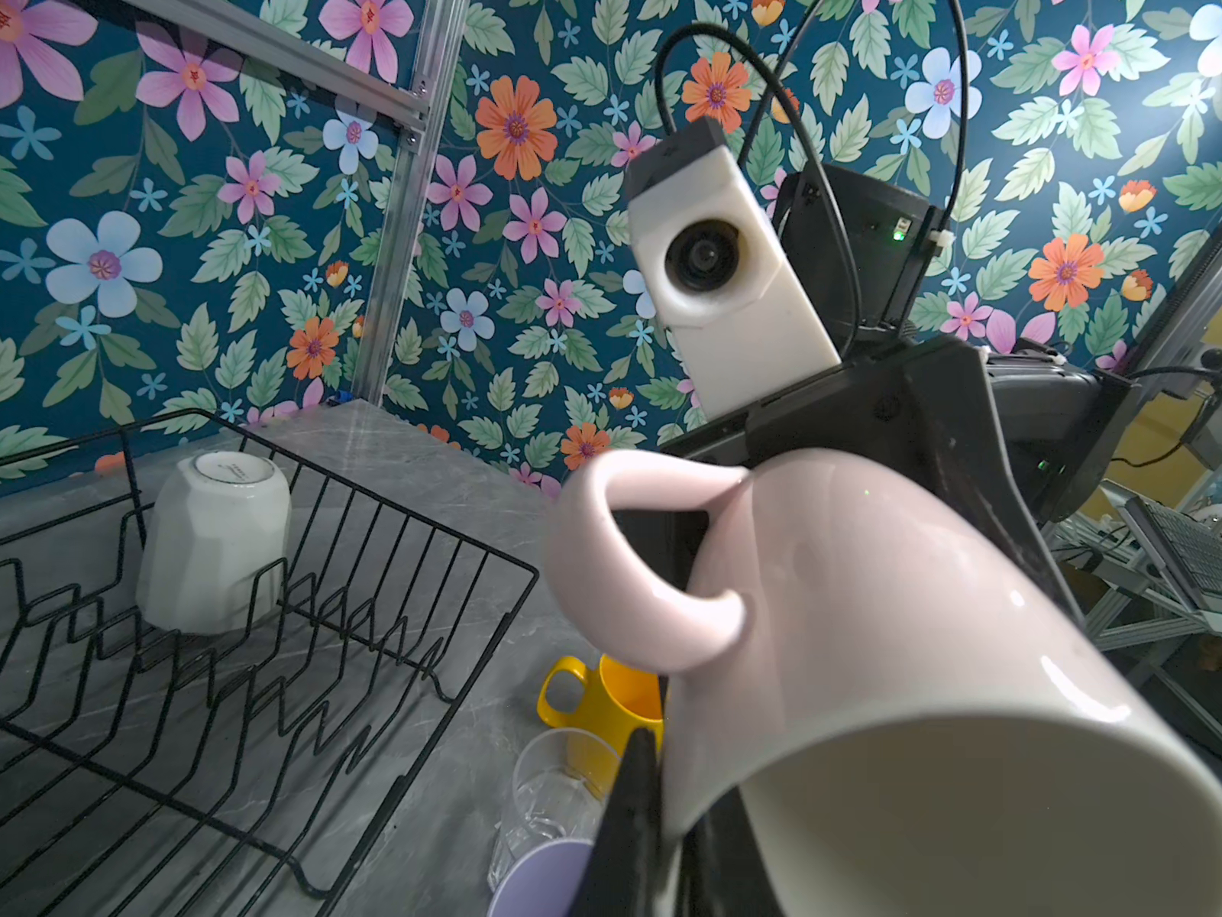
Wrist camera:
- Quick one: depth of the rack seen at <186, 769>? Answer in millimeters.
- Estimated at 333 millimeters.
